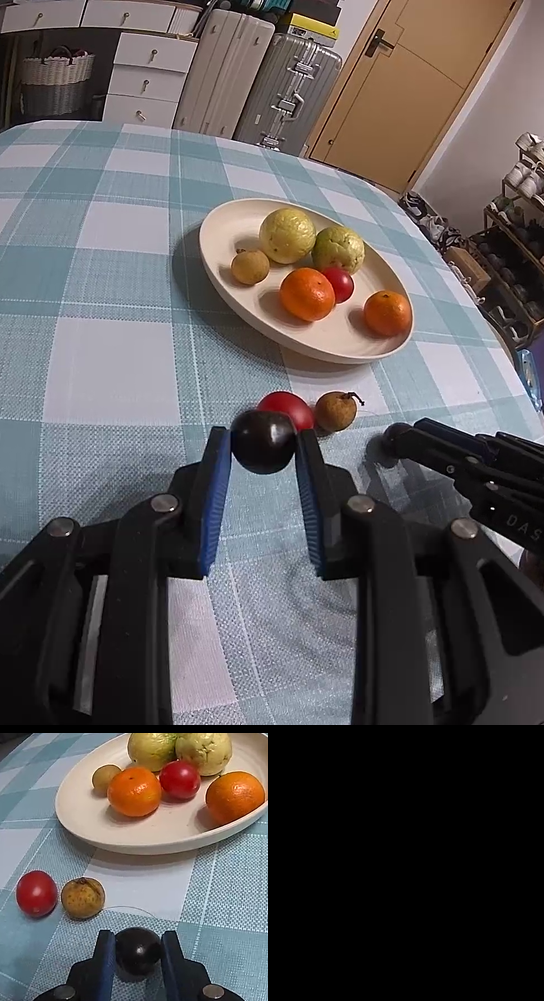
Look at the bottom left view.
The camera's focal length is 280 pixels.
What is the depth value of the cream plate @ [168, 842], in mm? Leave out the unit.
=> 165
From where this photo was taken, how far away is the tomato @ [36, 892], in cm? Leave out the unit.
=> 17.8
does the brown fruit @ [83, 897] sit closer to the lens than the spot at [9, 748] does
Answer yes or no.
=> Yes.
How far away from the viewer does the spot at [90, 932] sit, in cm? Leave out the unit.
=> 17.4
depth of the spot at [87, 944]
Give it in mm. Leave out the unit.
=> 169
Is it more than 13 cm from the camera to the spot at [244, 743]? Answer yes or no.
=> Yes.
